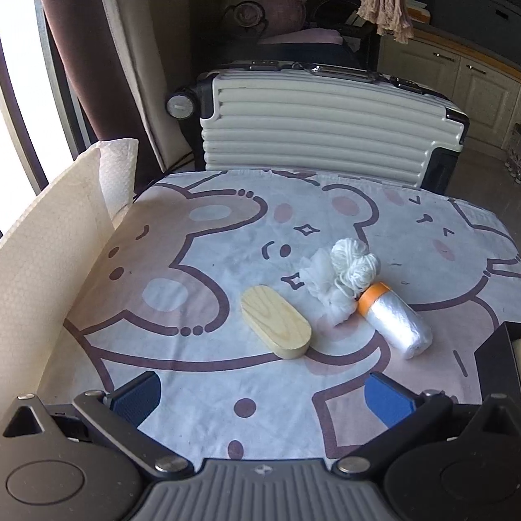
Question: Which is the narrower of the two in the real world, the wooden block @ x=278, y=324 or the ribbed white suitcase @ x=356, y=122?
Answer: the wooden block

Question: Relative position in the image: is the ribbed white suitcase @ x=356, y=122 right or left of the black box @ x=494, y=358?
Answer: left

Question: In the image, is the black box @ x=494, y=358 down or up with respect to the ribbed white suitcase @ x=356, y=122?
Answer: down

